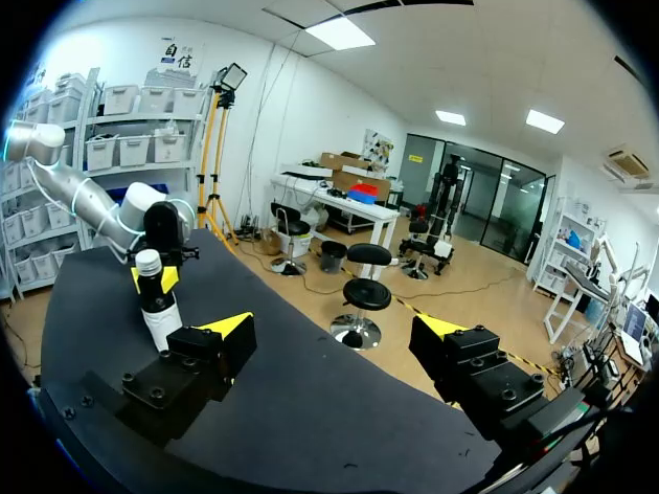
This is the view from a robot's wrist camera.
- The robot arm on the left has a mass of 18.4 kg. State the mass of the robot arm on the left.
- The robot arm on the left has a mass of 18.4 kg.
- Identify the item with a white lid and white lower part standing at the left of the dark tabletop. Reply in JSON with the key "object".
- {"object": "bottle"}
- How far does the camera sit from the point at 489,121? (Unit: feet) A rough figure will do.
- 9 ft
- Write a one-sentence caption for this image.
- A robot arm holds a bottle over a dark table in a bright lab with shelves of white bins and black stools.
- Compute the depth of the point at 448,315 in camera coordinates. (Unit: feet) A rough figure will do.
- 6 ft
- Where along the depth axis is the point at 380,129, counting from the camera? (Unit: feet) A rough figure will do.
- 13 ft
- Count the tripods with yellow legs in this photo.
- One tripod
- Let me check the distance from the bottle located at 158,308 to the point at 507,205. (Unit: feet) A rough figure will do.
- 18 ft
